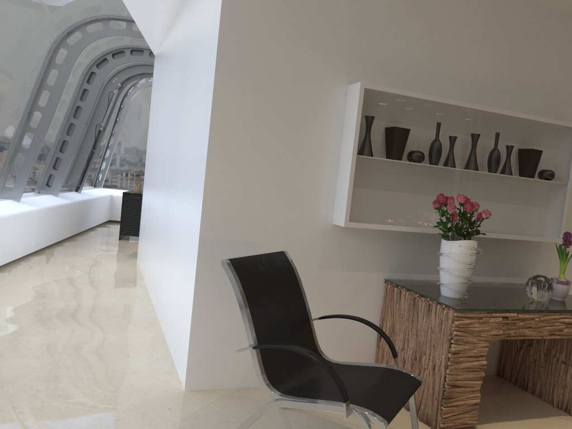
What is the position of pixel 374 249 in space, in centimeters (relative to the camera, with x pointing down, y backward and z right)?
(25, -347, 62)

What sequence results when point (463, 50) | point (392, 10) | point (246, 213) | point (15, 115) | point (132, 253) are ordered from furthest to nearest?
point (132, 253) → point (15, 115) → point (463, 50) → point (392, 10) → point (246, 213)

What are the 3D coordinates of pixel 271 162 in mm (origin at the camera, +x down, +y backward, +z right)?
(-331, -3139, -94)

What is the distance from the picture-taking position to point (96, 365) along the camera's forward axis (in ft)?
10.9

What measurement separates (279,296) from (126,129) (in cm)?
949

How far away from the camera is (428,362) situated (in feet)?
9.87

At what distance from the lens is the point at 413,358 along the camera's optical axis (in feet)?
10.3

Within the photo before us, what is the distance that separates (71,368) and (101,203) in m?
7.53

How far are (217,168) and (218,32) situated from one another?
31.8 inches

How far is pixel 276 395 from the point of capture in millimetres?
2284

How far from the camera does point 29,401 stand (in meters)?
2.76

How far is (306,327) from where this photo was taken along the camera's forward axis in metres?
2.81

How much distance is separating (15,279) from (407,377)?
4508 millimetres

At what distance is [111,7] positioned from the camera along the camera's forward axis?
609cm

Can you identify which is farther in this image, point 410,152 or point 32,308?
point 32,308

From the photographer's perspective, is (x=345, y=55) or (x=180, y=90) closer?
(x=345, y=55)

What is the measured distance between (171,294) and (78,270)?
276cm

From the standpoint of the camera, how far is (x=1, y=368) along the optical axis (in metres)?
3.13

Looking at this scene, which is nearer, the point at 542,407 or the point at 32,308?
the point at 542,407

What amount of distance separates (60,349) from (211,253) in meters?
1.45

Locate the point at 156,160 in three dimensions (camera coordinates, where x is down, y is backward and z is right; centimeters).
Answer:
(-62, -563, -147)

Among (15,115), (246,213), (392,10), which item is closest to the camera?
(246,213)

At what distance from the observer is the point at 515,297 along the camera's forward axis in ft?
11.0
